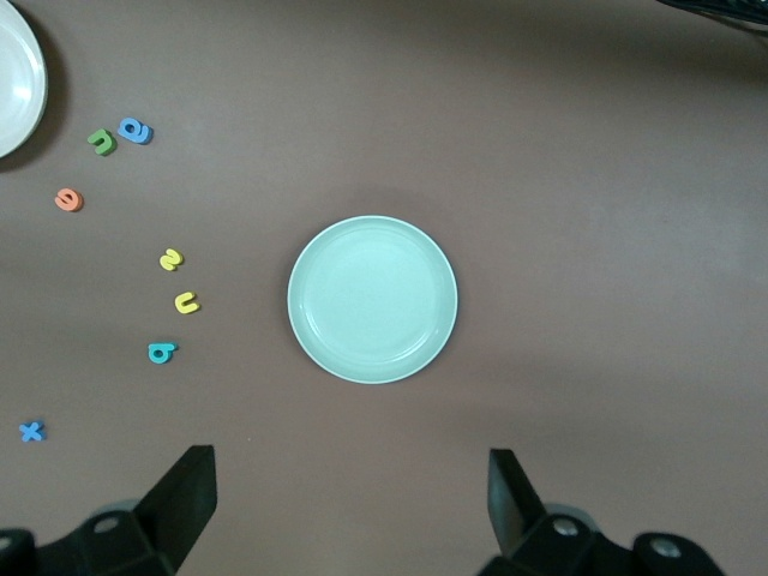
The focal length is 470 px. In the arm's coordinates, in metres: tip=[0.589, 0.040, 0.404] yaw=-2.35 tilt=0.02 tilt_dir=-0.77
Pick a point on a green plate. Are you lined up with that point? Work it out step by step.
Green plate: pixel (371, 301)
Spot straight below the gripper: (375, 308)
Gap right in the picture ~ -0.005 m
Gap up in the picture ~ 0.008 m
Picture right, in the arm's axes = (cos(yaw), sin(yaw)) = (cos(-2.35), sin(-2.35)) = (-0.703, -0.711)
Picture up, in the arm's axes = (-sin(yaw), cos(yaw)) = (0.711, -0.703)
Move = gap right * picture right + gap up * picture up = -0.005 * (-0.703, -0.711) + 0.008 * (0.711, -0.703) = (0.009, -0.002) m
Target = tip + move = (0.589, 0.040) + (0.009, -0.002) = (0.598, 0.038) m
Distance to move = sqrt(0.009**2 + (-0.002)**2) = 0.009 m
Lined up (within 0.02 m)? 0.009 < 0.02, so yes
